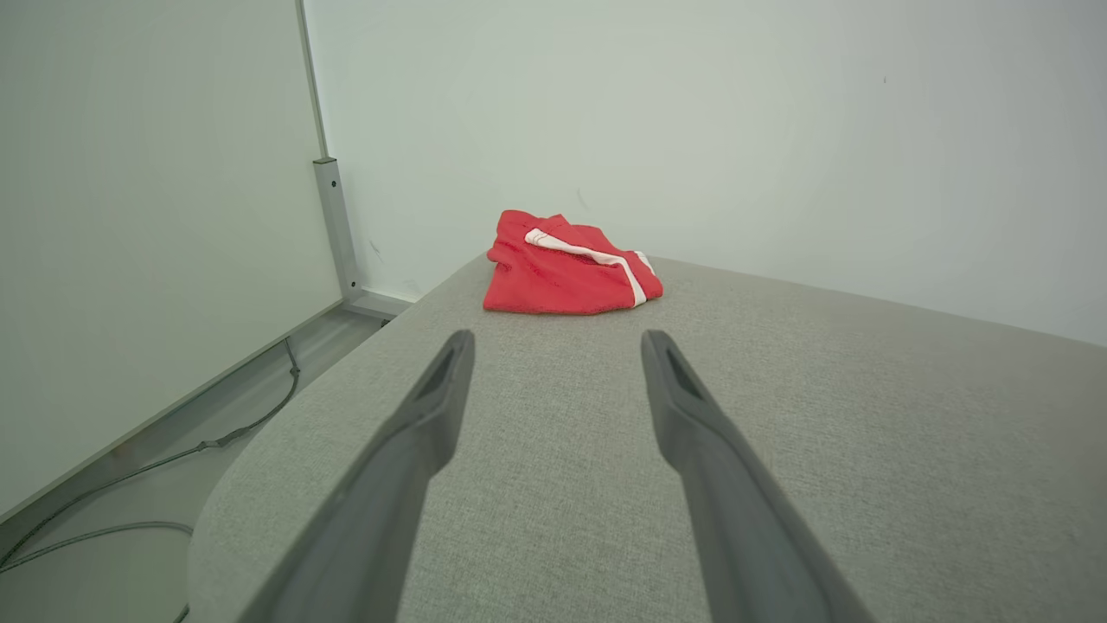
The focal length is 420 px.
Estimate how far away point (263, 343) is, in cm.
77.1
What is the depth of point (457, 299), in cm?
43.5
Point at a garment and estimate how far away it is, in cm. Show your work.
Pixel: (563, 273)
Opposite edges: (488, 258), (654, 275)
Span in the image = sqrt((654 - 488)^2 + (275 - 258)^2) = 167 px
Actual span ≈ 17.1 cm
Distance = focal length * actual span / span in the image = 420 * 17.1 / 167 = 43.0 cm
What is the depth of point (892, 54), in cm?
51.5
